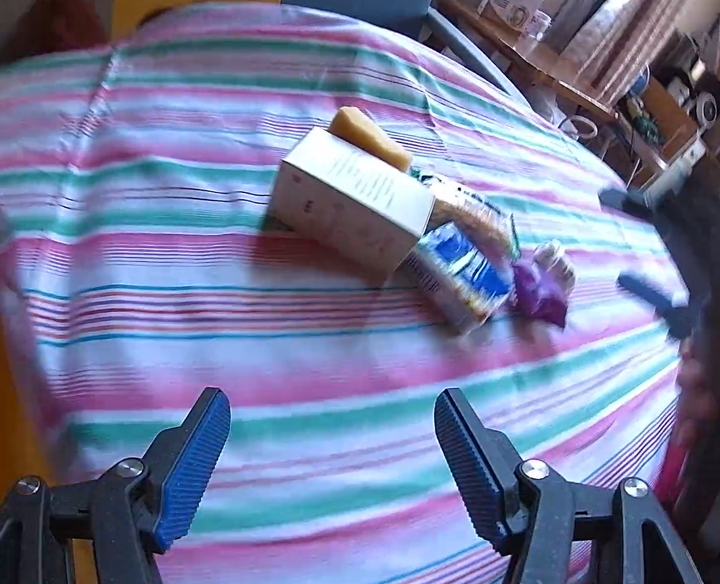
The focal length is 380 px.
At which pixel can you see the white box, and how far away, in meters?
(352, 208), 0.222 meters

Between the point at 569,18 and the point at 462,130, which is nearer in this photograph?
the point at 462,130

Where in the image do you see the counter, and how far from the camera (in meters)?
(230, 330), 0.198 meters

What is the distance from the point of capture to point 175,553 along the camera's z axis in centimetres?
12.8

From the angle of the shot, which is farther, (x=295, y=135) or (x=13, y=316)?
(x=295, y=135)

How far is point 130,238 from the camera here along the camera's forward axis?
0.653 feet

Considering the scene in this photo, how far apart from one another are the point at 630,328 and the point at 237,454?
434mm

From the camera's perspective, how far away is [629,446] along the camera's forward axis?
0.268 metres

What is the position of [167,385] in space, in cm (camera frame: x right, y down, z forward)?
(-9.6, 4.8, 16.8)

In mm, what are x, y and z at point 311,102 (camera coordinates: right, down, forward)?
(-45, -185, 331)

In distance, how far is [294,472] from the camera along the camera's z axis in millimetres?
172

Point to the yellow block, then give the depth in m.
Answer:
(371, 138), 0.244 m

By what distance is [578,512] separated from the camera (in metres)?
0.064

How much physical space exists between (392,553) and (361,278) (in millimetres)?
173

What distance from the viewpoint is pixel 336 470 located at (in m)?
0.180

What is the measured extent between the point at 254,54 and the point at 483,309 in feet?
1.053

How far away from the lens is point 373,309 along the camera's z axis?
0.798 ft

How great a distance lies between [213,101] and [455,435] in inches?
12.74

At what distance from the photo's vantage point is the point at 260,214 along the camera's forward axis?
0.246 metres

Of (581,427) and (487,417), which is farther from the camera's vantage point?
(581,427)
